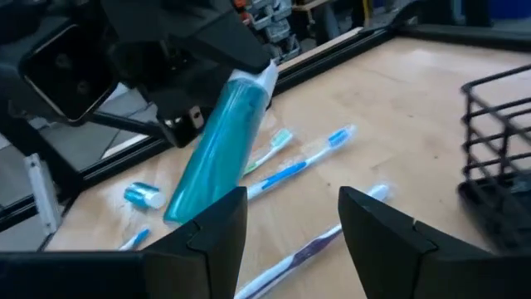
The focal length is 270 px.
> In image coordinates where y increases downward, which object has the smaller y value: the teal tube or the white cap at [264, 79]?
the white cap
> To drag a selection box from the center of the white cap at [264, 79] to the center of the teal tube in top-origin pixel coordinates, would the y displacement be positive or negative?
positive
